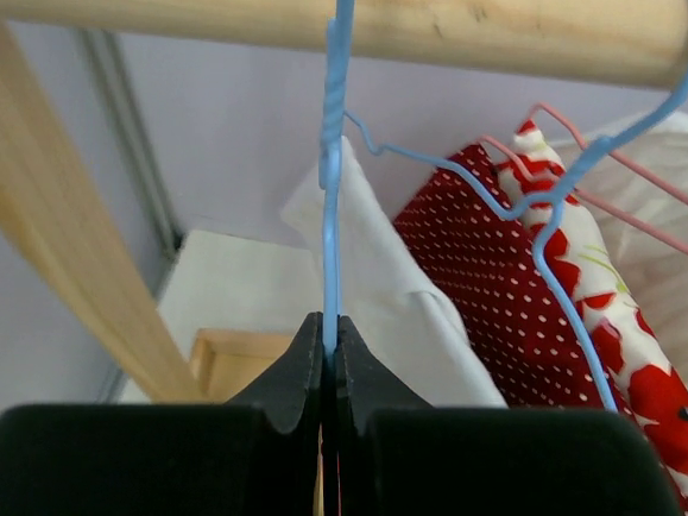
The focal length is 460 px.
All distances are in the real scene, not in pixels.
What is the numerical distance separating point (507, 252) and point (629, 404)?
128 mm

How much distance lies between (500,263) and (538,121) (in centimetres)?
20.7

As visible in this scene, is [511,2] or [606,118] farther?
[606,118]

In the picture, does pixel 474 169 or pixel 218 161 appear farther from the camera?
pixel 218 161

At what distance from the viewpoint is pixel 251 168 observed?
59.9cm

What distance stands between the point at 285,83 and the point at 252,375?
37.2 centimetres

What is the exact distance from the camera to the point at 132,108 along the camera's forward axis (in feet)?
1.740

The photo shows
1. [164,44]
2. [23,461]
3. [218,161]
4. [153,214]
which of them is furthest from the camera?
[153,214]

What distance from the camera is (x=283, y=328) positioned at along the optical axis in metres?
0.666

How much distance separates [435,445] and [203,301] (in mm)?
681

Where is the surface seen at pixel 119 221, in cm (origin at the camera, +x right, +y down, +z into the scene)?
(-29.1, -4.7, 59.4)

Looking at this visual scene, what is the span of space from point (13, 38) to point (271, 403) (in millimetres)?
160

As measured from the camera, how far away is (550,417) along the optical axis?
34 mm

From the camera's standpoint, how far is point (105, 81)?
0.485m

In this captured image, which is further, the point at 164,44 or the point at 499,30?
the point at 164,44

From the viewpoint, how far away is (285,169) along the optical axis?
1.941ft

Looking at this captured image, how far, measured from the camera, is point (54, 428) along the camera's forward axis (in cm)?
3.2

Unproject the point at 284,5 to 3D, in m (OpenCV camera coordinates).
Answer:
(-0.014, -0.061, 0.111)

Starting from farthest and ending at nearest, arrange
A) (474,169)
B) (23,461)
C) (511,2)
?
(474,169) → (511,2) → (23,461)

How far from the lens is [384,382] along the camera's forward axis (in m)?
0.088

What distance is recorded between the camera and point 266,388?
8.5cm

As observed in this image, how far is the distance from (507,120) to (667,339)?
10.35 inches

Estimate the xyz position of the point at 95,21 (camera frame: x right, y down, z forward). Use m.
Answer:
(-0.063, -0.060, 0.117)
